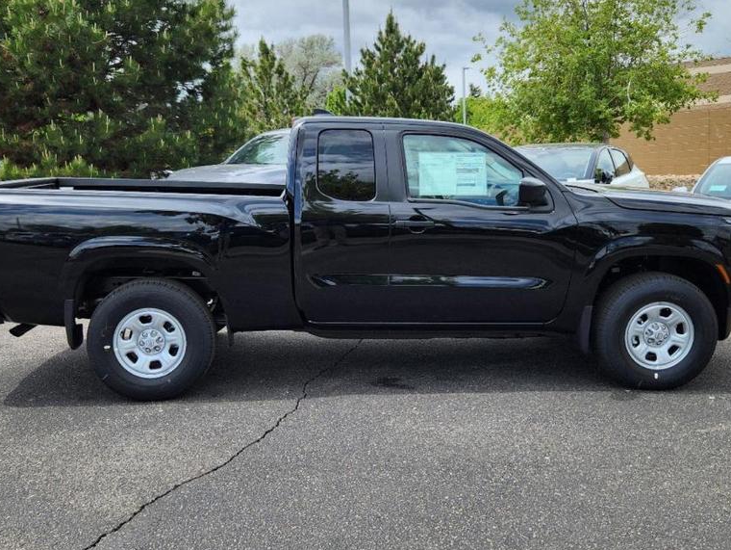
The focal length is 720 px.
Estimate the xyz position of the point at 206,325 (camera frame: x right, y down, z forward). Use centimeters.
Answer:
(-103, 32, 467)

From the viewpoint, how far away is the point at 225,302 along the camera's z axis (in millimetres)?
4798

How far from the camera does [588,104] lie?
56.9 ft

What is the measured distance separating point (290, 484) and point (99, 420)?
61.4 inches

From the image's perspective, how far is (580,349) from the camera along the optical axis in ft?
16.4

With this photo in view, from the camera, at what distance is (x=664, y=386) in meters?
4.85

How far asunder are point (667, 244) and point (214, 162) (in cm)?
1014

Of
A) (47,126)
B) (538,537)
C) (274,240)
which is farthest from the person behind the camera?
(47,126)

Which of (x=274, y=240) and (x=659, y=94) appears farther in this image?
(x=659, y=94)

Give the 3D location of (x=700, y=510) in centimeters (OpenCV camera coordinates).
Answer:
(149, 105, 325)

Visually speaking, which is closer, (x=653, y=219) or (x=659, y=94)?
(x=653, y=219)

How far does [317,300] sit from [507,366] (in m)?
1.64

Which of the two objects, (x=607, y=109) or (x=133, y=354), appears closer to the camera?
(x=133, y=354)

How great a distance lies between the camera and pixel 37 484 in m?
3.57

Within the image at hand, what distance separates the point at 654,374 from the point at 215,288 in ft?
9.72

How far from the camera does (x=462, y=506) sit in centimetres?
330

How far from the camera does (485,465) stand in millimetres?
3712

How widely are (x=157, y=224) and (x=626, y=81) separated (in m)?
15.8

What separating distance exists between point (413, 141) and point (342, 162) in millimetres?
506

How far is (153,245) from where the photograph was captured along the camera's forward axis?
4.61 m

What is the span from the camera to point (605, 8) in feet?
58.0

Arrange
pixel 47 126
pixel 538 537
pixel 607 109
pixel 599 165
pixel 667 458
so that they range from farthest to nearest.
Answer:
pixel 607 109
pixel 47 126
pixel 599 165
pixel 667 458
pixel 538 537

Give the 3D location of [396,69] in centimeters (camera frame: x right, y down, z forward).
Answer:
(105, -691, 2413)
